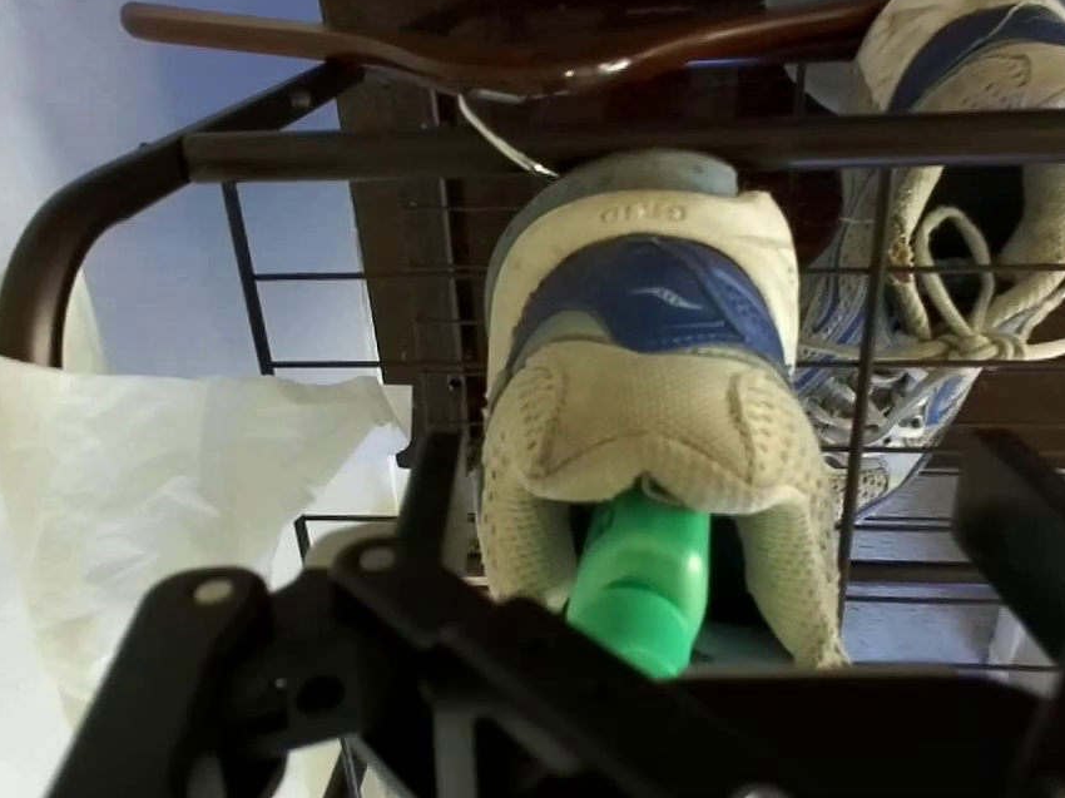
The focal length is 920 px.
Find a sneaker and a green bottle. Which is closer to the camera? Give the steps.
Sneaker: at (974, 48), depth ≈ 31.8 cm
Green bottle: at (640, 593), depth ≈ 17.2 cm
Comparison: 17.2 < 31.8
Answer: green bottle
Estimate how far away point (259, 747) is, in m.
0.11
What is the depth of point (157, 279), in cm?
80.4
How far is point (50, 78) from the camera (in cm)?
66.4
